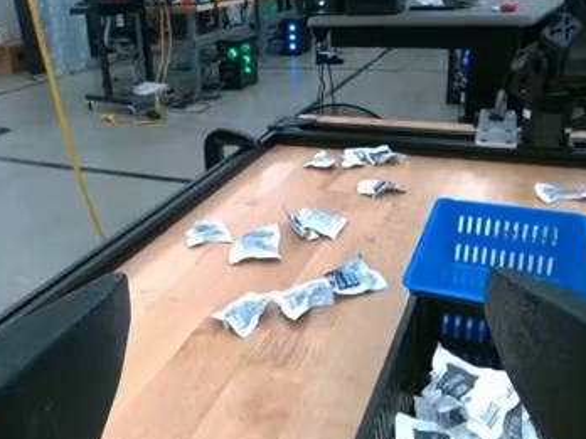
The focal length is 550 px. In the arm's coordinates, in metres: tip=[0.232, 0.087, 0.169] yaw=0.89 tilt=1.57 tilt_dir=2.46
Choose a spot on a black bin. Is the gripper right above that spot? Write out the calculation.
Black bin: at (468, 407)
Where the gripper would land: below the image
Offset right in the image ≈ 0.092 m
Offset up in the image ≈ 0.123 m
Image right, in the arm's axes = (cos(yaw), sin(yaw)) = (cos(0.89), sin(0.89)) = (0.629, 0.777)
Image up, in the arm's axes = (-sin(yaw), cos(yaw)) = (-0.777, 0.629)
Move = offset right * image right + offset up * image up = 0.092 * (0.629, 0.777) + 0.123 * (-0.777, 0.629) = (-0.038, 0.149) m
Goal = tip + move = (0.232, 0.087) + (-0.038, 0.149) = (0.194, 0.236) m
Length of the move = sqrt((-0.038)^2 + 0.149^2) = 0.154 m
Lined up (within 0.02 m)? 0.154 >= 0.02, so no
